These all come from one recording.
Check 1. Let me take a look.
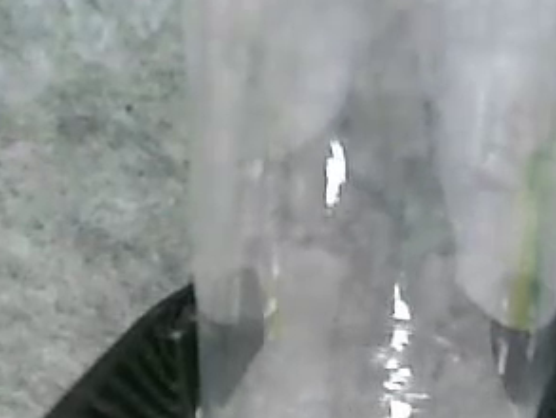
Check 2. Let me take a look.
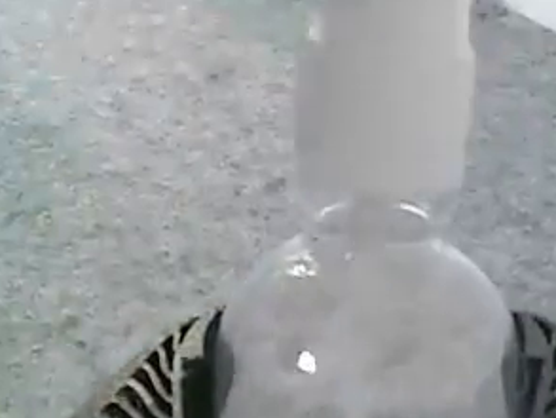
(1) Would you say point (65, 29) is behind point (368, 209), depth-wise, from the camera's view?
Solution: Yes.
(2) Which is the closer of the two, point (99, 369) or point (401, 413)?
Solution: Closer: point (401, 413)
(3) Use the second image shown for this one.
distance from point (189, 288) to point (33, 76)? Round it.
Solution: Straight line: 16 cm.
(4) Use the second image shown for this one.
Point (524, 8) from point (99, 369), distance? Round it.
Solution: It's about 37 cm.
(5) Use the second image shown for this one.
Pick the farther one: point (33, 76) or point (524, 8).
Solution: Farther: point (524, 8)
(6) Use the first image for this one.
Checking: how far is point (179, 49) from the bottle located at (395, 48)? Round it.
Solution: 3 cm
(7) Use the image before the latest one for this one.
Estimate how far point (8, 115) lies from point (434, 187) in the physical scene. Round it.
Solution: 6 cm
